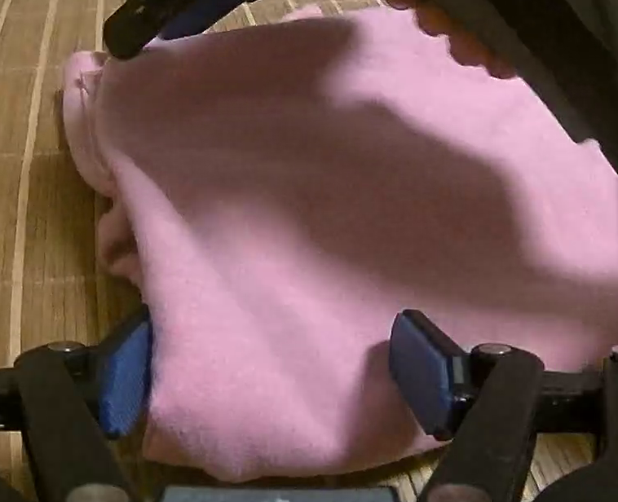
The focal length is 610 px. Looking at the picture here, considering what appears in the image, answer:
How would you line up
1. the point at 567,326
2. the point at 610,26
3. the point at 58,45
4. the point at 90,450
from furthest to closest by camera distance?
the point at 58,45 > the point at 567,326 > the point at 610,26 > the point at 90,450

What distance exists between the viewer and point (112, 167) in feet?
0.606

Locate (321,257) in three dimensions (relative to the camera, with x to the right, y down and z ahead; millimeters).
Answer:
(4, 2, 177)

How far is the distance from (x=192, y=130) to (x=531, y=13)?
4.69 inches

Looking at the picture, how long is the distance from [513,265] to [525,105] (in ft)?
0.316

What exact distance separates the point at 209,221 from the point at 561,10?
0.381 feet

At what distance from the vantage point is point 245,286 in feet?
0.540

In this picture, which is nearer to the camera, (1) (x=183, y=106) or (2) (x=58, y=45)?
(1) (x=183, y=106)

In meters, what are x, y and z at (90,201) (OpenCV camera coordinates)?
(-0.077, -0.017, 0.204)

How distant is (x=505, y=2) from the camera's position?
6.06 inches

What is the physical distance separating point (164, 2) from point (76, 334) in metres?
0.103

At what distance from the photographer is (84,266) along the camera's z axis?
18.5 centimetres

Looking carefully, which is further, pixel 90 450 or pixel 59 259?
pixel 59 259

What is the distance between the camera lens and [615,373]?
0.094 metres

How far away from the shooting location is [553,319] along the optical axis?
7.10 inches

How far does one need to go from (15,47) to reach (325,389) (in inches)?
9.26

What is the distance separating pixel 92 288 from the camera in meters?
0.180

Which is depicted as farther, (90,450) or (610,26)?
(610,26)

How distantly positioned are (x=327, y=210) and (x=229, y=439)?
3.26 inches

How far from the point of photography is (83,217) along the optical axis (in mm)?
199

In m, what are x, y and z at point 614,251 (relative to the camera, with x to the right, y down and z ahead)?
(0.114, 0.002, 0.206)

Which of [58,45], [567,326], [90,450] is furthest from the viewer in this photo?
[58,45]

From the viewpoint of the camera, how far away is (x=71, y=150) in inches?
8.32
